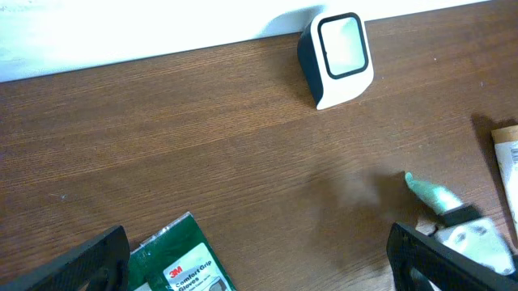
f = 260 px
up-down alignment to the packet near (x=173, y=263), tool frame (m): 0.213 down
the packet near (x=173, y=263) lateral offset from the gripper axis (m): 0.111 to the left
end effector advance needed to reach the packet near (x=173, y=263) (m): 0.165
